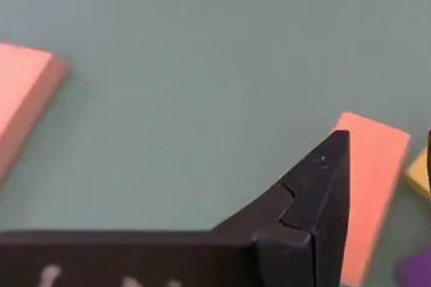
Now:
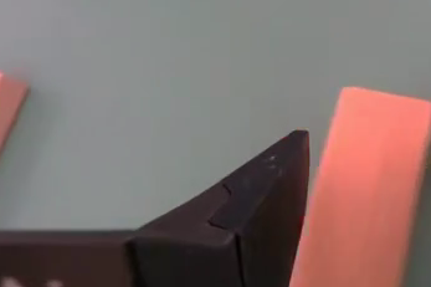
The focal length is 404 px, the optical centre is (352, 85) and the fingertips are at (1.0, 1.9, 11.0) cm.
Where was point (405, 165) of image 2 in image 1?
[383, 179]
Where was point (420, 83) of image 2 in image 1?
[398, 116]
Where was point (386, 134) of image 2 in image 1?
[371, 154]
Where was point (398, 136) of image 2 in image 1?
[379, 157]
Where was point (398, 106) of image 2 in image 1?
[382, 132]
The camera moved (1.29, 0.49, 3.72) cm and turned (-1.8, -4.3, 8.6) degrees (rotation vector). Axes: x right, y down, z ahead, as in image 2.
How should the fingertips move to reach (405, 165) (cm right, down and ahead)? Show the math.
Same point in image 1: (383, 179)
Lens distortion: small
Without the rotation = (383, 179) rotated by (1.8, 4.3, -8.6) degrees = (426, 159)
Disparity in x = 426 - 405 = 21 px
Pixels from centre = 426 - 352 = 74 px
Depth = (focal length · move right - pixels from centre · move ahead) / disparity = (404 · 1.29 - 74 · 3.72) / 21 = (521.16 - 275.28) / 21 = 245.88 / 21 = 11.7 cm
Right of the camera = (x - centre x) · depth / focal length = (405 - 352) · 11.7 / 404 = 1.5 cm
Down from the camera = (y - centre y) · depth / focal length = (165 - 85) · 11.7 / 404 = 2.3 cm
From the fingertips = (right, down, depth) - fingertips = (1.5, 2.3, 11.7) - (1.0, 1.9, 11.0) = (0.5, 0.4, 0.7) cm
Is that point where the fingertips would close? maybe
